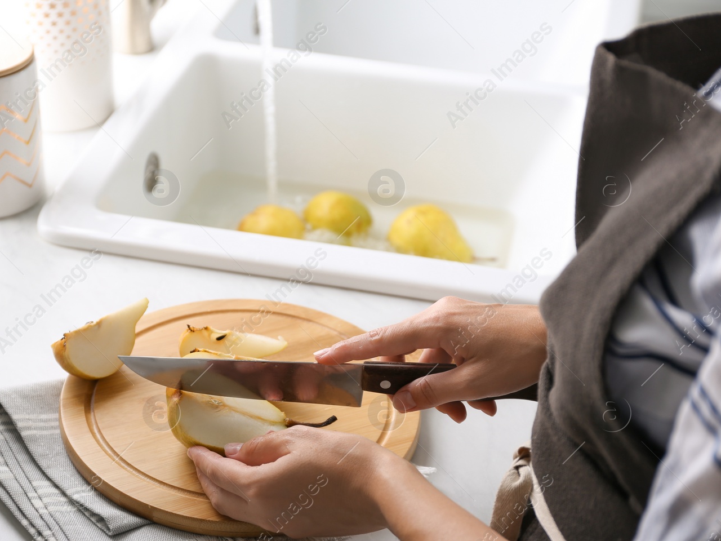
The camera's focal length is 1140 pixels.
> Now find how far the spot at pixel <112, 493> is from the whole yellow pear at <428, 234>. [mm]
My estimate is 505 millimeters.
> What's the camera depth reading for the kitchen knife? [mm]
Roughly 798 millimeters from the viewpoint.
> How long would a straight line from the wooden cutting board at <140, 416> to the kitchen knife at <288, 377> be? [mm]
About 119 millimeters apart.
